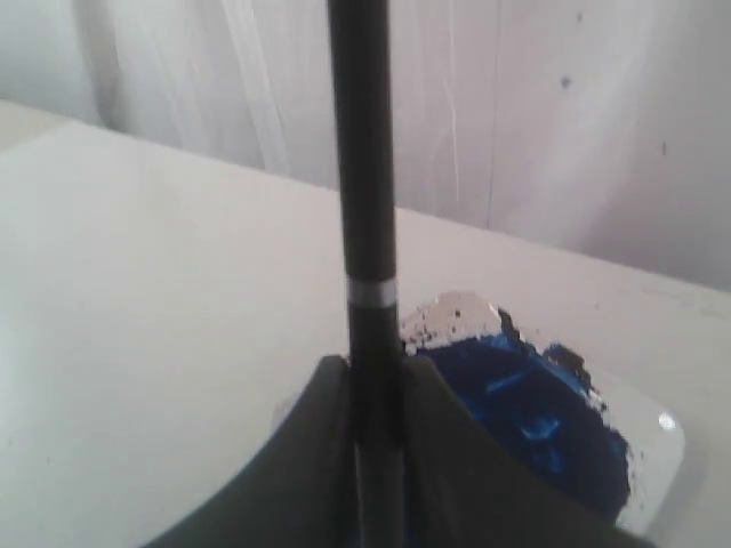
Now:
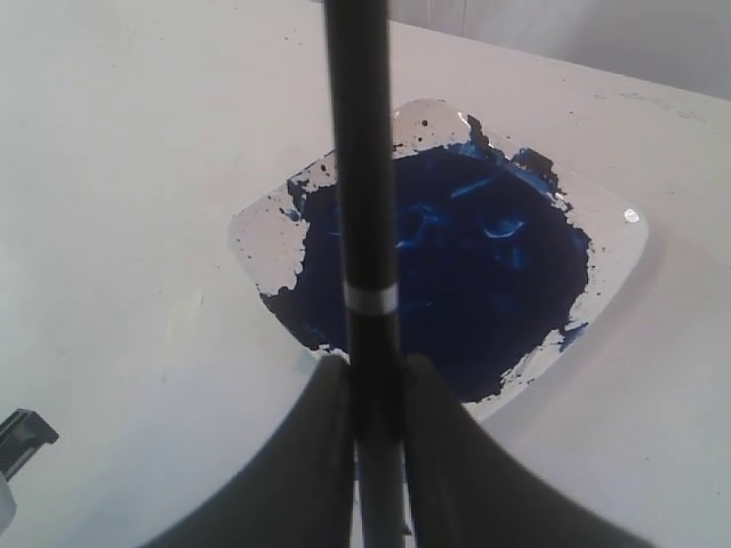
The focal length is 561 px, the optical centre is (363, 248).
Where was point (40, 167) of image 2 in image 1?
[96, 344]
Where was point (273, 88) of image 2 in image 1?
[316, 273]
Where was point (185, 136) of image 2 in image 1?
[233, 317]
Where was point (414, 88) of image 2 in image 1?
[446, 279]
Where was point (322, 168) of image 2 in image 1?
hidden
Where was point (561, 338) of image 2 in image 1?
out of view
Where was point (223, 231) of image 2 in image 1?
[263, 416]
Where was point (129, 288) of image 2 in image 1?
[168, 475]
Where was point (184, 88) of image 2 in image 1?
[234, 271]
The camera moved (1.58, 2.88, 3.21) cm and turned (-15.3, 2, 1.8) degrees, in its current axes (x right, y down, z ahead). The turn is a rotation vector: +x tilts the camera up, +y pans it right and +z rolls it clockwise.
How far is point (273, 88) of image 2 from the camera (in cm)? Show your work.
Match in image 1: (316, 273)
Lens distortion: small
Without the rotation = (316, 273) rotated by (15.3, -2, -1.8) degrees = (293, 123)
Parallax in y = 123 - 88 = 35 px
Pixels from centre = 123 - 248 = -125 px
Depth = (focal length · move down - pixels from centre · move ahead) / parallax = (561 · 2.88 - (-125) · 3.21) / 35 = (1615.68 - (-401.25)) / 35 = 2016.93 / 35 = 57.6 cm
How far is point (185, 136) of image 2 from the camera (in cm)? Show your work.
Match in image 1: (233, 317)
Lens distortion: small
Without the rotation = (233, 317) rotated by (15.3, -2, -1.8) degrees = (212, 171)
Parallax in y = 171 - 136 = 35 px
Pixels from centre = 171 - 248 = -77 px
Depth = (focal length · move down - pixels from centre · move ahead) / parallax = (561 · 2.88 - (-77) · 3.21) / 35 = (1615.68 - (-247.17)) / 35 = 1862.85 / 35 = 53.2 cm
